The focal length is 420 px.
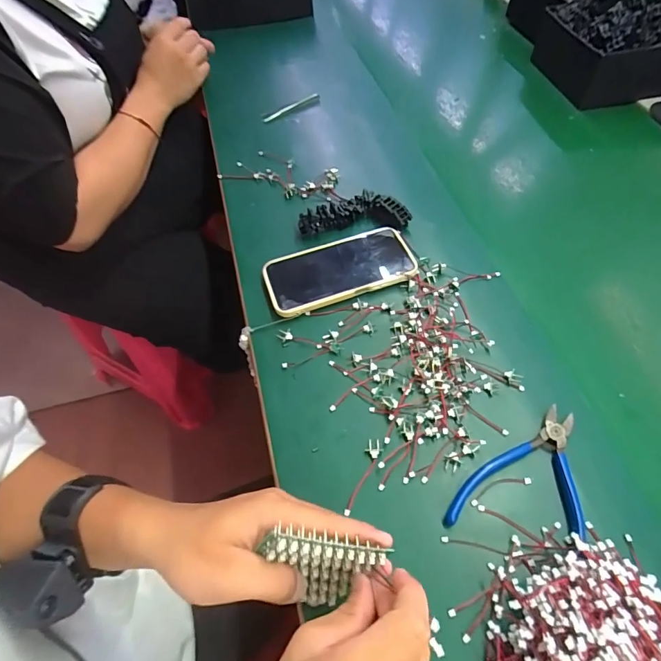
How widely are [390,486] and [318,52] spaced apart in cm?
85.3

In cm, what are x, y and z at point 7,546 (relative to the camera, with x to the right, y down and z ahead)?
(-23.8, 15.9, 32.5)

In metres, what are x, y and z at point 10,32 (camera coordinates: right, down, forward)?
(-0.368, -0.344, 0.483)

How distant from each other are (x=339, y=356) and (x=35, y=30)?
531mm

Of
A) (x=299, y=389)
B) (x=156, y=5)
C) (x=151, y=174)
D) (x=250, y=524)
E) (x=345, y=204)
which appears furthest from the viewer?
(x=156, y=5)

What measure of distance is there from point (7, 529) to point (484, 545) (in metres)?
0.364

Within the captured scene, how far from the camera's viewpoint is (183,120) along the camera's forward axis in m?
0.615

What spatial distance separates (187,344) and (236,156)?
312 mm

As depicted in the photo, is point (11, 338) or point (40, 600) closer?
point (40, 600)

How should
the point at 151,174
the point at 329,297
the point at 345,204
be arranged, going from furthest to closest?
the point at 151,174 → the point at 345,204 → the point at 329,297

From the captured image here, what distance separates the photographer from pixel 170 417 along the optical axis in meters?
1.179

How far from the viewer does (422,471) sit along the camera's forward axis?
36.8 centimetres

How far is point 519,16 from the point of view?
2.975ft

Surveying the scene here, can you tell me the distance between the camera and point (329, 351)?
1.445ft

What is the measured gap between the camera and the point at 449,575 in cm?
33.0

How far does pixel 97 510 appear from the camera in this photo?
0.297 m

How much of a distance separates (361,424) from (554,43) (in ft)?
2.362

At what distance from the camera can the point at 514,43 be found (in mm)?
967

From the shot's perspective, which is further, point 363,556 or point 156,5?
point 156,5

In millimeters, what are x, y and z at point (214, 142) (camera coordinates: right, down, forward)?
(-174, -286, 632)

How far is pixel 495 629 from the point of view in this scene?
30.7cm

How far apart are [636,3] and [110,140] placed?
0.933 m
